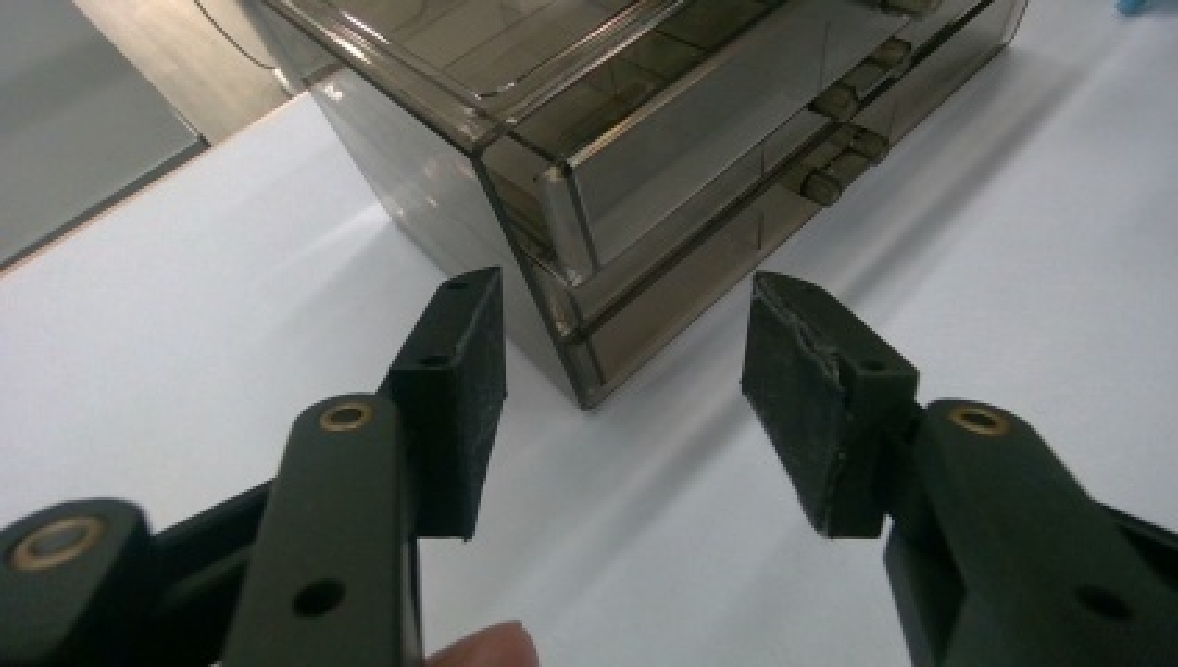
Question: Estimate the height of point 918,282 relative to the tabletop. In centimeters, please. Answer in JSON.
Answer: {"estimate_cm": 0.0}

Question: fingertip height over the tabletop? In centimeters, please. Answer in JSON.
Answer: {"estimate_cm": 7.1}

